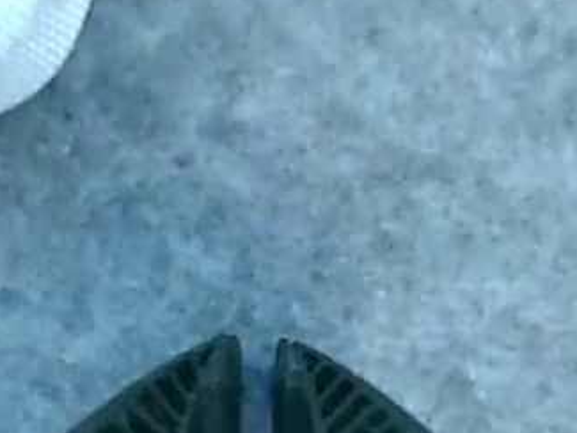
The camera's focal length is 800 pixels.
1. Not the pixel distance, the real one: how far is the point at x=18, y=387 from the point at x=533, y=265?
I get 8.0 centimetres.
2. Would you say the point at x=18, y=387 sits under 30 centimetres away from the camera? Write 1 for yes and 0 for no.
1
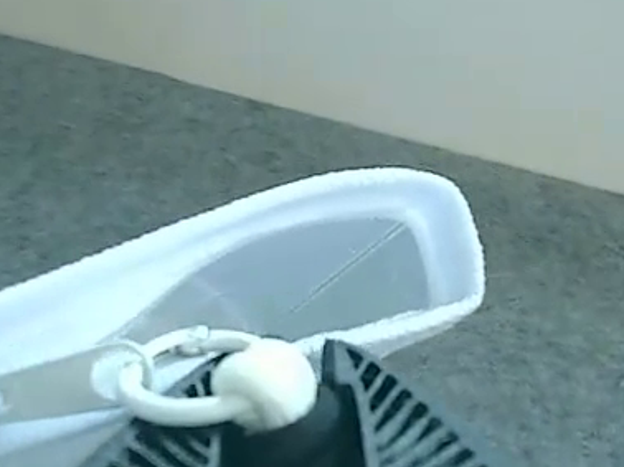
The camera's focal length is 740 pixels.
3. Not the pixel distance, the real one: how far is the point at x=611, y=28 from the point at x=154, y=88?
I get 31.7 centimetres.
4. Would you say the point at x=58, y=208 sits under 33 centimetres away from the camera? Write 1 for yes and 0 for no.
0
